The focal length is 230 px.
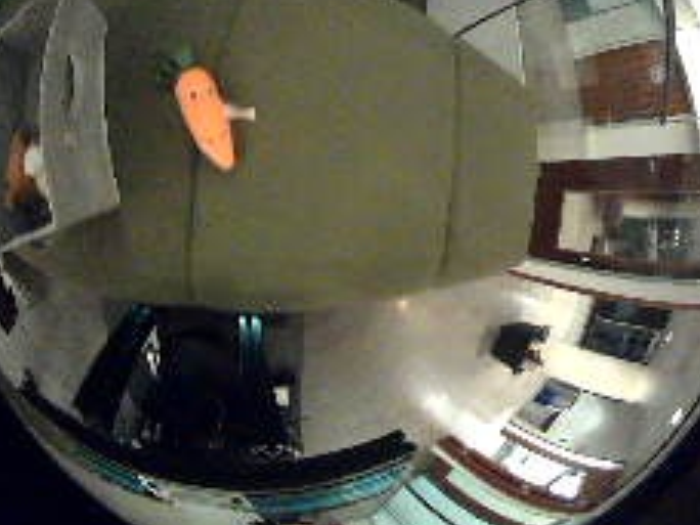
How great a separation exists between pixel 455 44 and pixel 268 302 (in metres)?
0.806

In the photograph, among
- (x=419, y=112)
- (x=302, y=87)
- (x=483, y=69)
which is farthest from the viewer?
(x=483, y=69)

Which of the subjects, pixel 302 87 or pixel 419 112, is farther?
pixel 419 112

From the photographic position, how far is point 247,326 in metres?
0.482

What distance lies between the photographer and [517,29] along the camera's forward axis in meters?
1.067

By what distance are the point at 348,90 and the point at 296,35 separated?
0.493ft

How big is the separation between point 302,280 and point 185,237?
8.62 inches

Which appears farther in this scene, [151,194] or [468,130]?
[468,130]

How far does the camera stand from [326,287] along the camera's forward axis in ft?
1.556

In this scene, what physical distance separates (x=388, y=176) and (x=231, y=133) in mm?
312

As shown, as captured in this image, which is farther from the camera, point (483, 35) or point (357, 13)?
point (483, 35)

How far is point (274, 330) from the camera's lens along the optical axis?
584mm

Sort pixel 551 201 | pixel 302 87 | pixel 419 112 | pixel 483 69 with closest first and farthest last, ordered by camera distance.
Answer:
1. pixel 302 87
2. pixel 419 112
3. pixel 483 69
4. pixel 551 201

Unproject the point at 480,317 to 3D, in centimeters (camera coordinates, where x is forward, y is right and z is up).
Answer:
(163.7, 94.5, -47.3)

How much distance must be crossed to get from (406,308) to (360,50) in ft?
3.865

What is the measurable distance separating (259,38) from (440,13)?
148.71 inches

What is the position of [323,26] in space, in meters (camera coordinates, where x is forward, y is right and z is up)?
(0.277, -0.057, 0.436)

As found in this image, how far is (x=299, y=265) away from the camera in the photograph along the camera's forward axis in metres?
0.433

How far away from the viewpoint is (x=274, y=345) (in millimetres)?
599

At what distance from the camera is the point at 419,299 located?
127.6 centimetres

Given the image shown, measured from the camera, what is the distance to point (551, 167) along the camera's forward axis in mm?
1336

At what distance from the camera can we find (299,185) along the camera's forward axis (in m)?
0.379

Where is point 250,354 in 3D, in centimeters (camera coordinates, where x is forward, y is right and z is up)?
(41.3, -17.6, -17.9)
